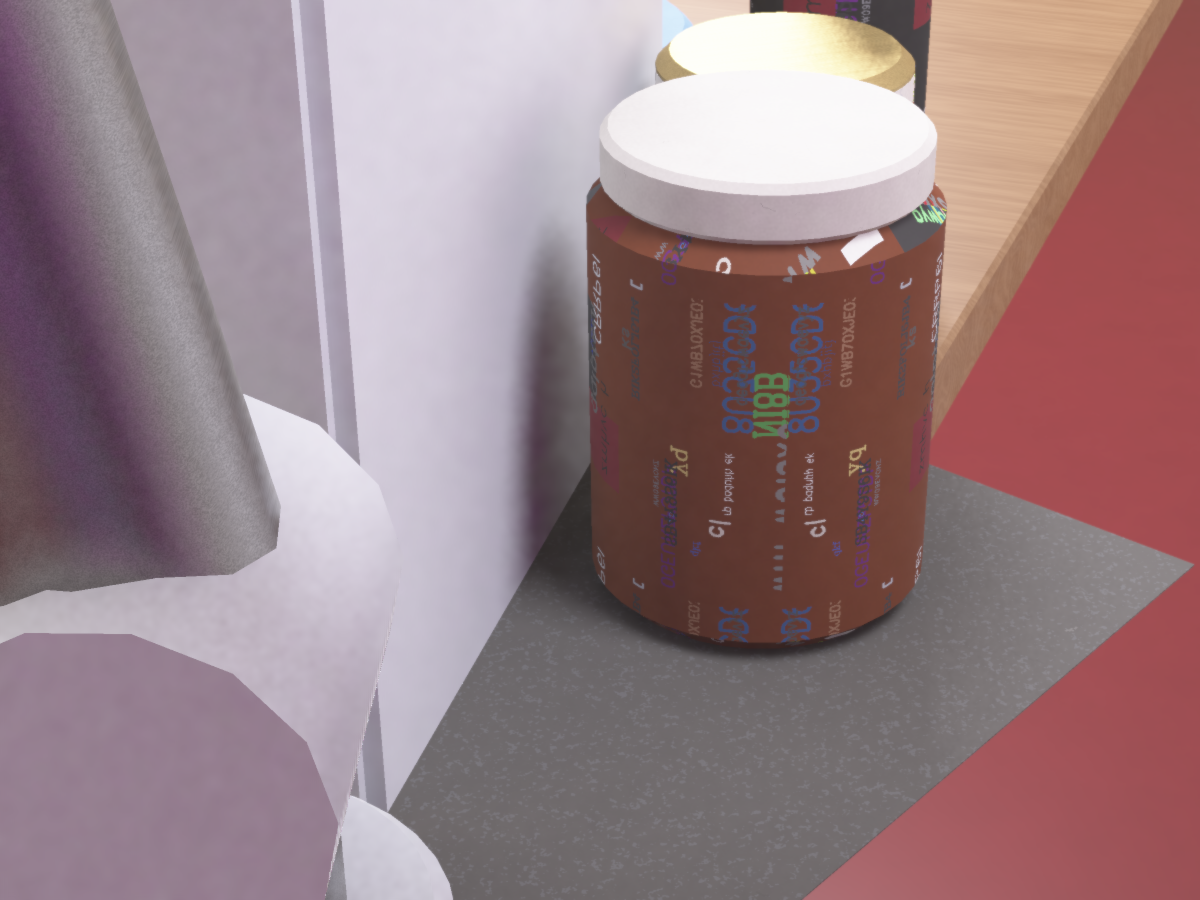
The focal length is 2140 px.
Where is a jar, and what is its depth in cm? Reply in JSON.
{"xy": [762, 353], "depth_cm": 49.4}
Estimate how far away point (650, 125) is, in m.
0.512
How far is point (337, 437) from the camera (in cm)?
44.0
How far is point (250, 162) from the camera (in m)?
0.411
